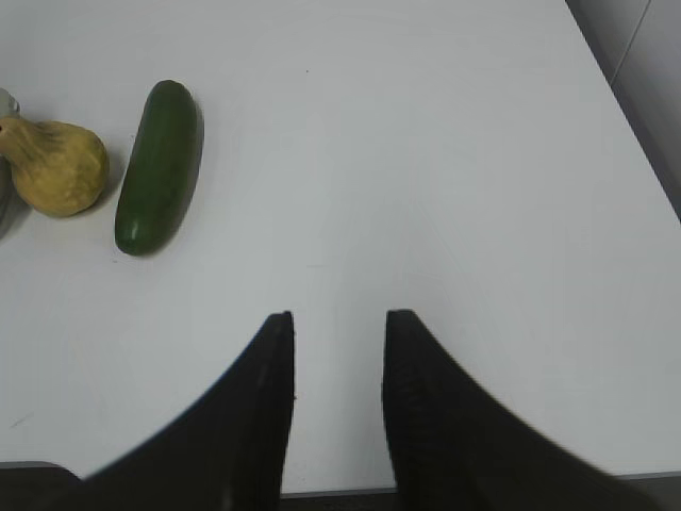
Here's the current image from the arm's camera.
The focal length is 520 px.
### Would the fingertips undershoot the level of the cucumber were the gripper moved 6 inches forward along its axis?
yep

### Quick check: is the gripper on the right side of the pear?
yep

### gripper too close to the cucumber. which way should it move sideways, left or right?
right

